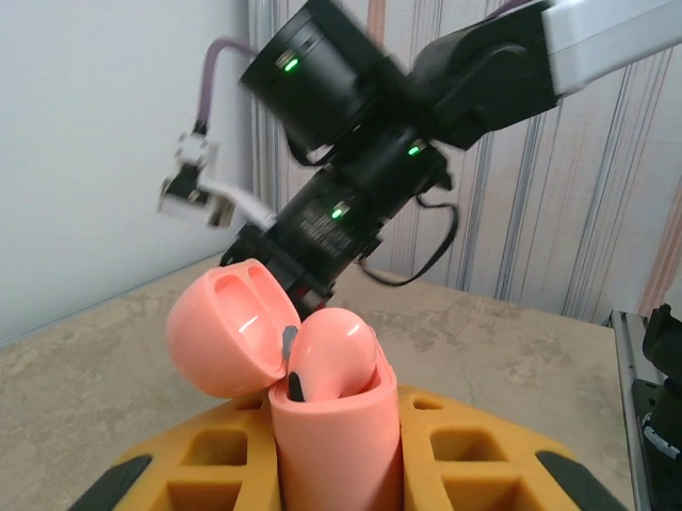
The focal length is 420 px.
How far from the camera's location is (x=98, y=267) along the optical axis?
73.3cm

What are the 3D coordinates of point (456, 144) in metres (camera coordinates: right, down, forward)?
(0.068, -0.061, 0.234)

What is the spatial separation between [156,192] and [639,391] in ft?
2.702

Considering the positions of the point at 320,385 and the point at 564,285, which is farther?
the point at 564,285

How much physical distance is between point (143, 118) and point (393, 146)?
2.130 ft

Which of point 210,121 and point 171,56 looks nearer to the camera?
point 171,56

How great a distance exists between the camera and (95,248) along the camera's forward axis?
0.718 metres

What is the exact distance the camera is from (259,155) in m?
0.947

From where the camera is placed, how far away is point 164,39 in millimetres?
736

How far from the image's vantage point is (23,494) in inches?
13.65

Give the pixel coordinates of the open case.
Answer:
[333,431]

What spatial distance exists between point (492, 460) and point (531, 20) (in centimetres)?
23.6

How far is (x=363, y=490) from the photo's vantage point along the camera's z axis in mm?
61

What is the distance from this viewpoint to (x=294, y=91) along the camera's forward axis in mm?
221

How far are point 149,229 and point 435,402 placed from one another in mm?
827

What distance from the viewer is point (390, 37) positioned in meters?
0.747

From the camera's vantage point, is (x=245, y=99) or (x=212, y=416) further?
(x=245, y=99)

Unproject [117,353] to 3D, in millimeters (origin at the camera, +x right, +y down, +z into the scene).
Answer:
(-282, 130, 532)
